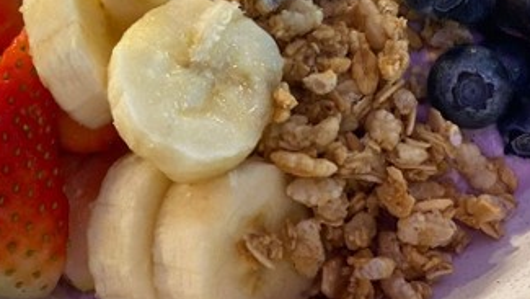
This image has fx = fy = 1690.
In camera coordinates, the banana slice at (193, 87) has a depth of 262mm.
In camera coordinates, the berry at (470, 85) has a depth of 270mm.
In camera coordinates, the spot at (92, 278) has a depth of 271mm.
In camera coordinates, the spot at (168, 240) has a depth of 260mm.
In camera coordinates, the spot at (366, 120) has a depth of 268mm.
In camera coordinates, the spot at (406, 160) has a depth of 264mm.
